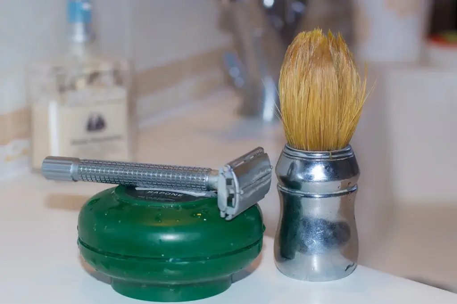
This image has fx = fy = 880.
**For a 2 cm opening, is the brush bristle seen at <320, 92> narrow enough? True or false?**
False

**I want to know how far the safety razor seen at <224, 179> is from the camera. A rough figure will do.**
About 38 cm

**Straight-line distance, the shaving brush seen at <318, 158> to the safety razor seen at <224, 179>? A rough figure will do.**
About 5 cm

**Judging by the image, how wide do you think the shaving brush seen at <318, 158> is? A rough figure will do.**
About 4 cm

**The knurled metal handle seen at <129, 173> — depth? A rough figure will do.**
About 40 cm

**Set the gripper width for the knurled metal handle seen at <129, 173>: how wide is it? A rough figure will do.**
About 1 cm

